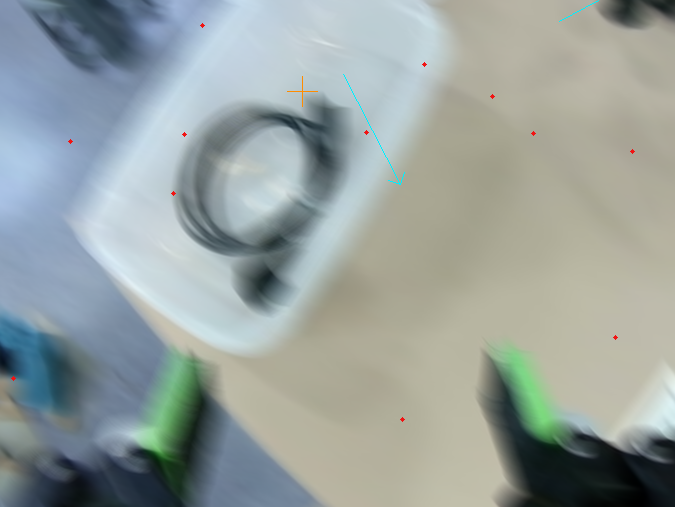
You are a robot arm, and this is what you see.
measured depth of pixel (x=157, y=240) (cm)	50
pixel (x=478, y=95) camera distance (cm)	48
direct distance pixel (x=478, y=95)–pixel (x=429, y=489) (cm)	39
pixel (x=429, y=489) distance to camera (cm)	42
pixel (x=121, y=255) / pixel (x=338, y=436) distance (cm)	25
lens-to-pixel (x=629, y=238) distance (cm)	43
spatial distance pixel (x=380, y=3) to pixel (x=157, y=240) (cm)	32
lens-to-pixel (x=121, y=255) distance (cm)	42
